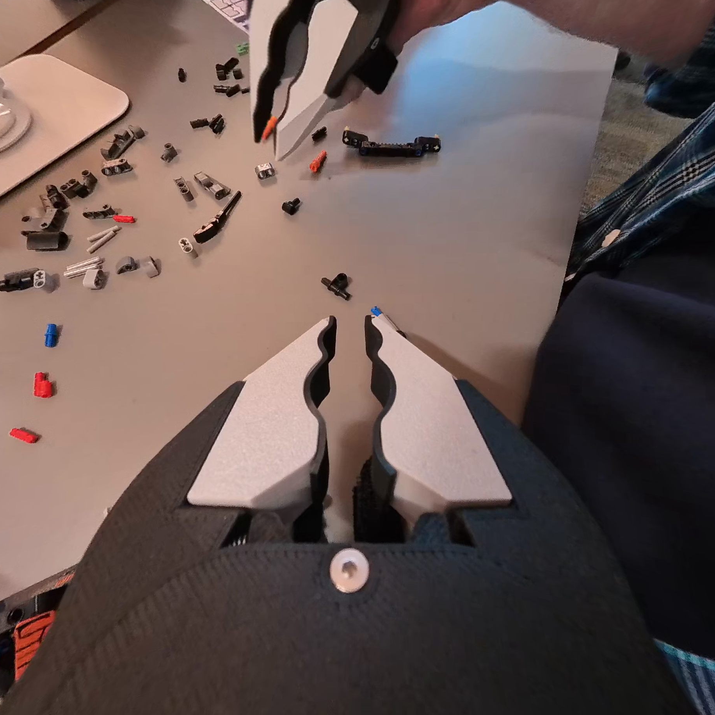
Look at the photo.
### i need the depth for pixel [495, 456]
(Unit: mm) Leave out the unit.
73

### Where along the depth axis is pixel [214, 404], counting from the camera in mm? Leave out the unit.
85

### Along the viewing direction, how far away is pixel [459, 221] in mm? Leave out the unit.
249

### How far away from the viewer does pixel [184, 481] sit in mm? Leave out the unit.
66

### Estimate the distance from the camera to pixel [553, 262]. (Unit: mm) Leave out the unit.
235

### Which is the closer of the two, pixel [380, 526] or pixel [231, 23]?
pixel [380, 526]

